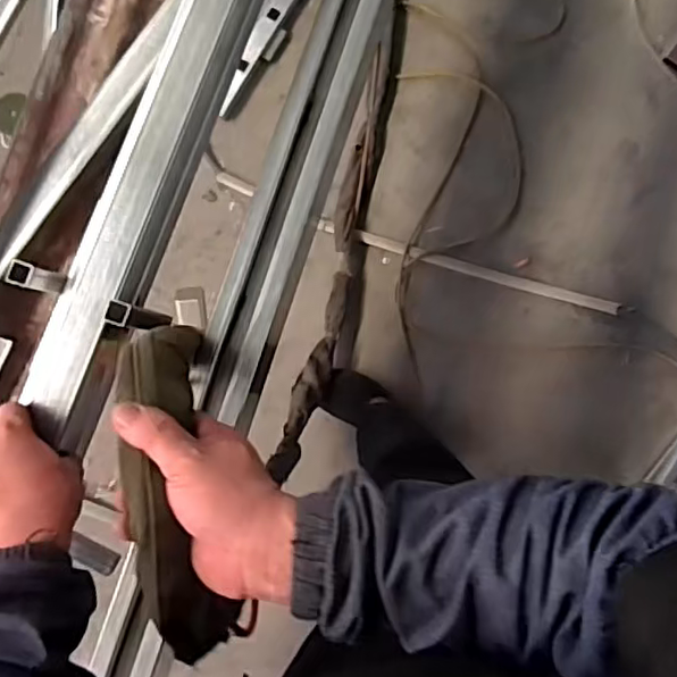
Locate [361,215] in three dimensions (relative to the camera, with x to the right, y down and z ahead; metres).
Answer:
(0.051, -0.263, 1.422)

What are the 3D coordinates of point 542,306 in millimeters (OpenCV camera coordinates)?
(426, -68, 1387)

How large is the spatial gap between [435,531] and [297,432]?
2.968ft

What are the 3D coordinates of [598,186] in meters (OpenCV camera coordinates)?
(0.563, -0.329, 1.423)

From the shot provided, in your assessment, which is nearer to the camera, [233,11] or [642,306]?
[233,11]

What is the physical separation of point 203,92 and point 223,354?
24.8 cm

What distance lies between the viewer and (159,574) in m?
0.44

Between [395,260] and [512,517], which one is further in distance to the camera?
[395,260]

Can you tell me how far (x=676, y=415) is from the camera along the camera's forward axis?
4.507ft

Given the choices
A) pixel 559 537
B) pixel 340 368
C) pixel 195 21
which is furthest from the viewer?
pixel 340 368

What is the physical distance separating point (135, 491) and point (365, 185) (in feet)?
3.54

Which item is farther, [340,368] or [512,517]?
[340,368]

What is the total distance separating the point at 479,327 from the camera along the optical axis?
1.41m

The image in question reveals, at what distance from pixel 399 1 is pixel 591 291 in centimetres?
75.7

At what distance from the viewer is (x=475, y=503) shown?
406 millimetres

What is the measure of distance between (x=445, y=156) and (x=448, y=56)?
237 millimetres

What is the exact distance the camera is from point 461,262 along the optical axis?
1.41 metres

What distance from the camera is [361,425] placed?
128.3 centimetres

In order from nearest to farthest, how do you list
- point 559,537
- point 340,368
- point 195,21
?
point 559,537 → point 195,21 → point 340,368

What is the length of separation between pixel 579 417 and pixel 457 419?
0.25 metres

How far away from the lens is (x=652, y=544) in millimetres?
352

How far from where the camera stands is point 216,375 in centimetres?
66.6

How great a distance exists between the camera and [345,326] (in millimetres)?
1407
